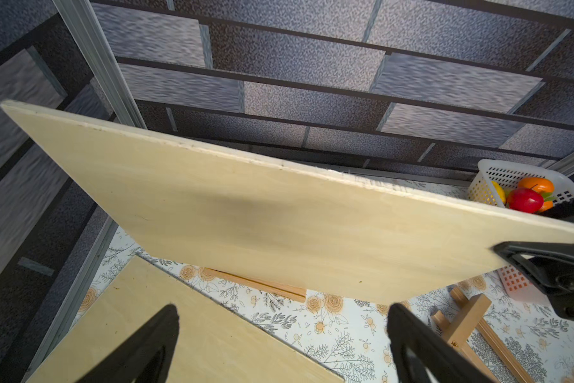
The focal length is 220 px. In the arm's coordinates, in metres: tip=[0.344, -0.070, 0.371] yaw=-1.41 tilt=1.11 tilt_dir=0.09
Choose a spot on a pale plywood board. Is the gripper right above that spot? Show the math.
Pale plywood board: pixel (251, 216)
Spot straight below the gripper: (255, 346)
Gap right in the picture: about -0.019 m
Gap up in the picture: about 0.090 m
Picture right, in the arm's axes = (cos(yaw), sin(yaw)) = (cos(-1.41), sin(-1.41)) = (0.160, -0.987)
Picture up, in the arm's axes = (-sin(yaw), cos(yaw)) = (0.987, 0.160)
Move = gap right * picture right + gap up * picture up = -0.019 * (0.160, -0.987) + 0.090 * (0.987, 0.160) = (0.086, 0.033) m
Target = tip + move = (0.344, -0.070) + (0.086, 0.033) = (0.430, -0.037) m
Distance to move = sqrt(0.086^2 + 0.033^2) = 0.092 m
Lined up (within 0.02 m)? 0.092 >= 0.02, so no
